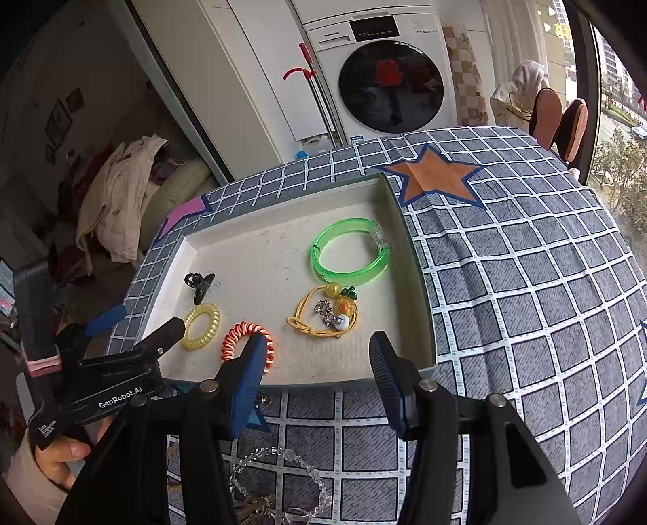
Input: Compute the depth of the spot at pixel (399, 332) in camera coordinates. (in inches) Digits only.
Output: 6.9
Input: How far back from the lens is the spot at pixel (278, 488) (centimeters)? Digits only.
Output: 13.0
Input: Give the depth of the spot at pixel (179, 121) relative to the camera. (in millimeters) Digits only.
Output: 830
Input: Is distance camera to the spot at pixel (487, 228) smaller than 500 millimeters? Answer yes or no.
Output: Yes
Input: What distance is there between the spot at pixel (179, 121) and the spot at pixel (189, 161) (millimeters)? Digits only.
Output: 222
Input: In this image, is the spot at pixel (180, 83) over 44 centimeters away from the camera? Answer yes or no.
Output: Yes
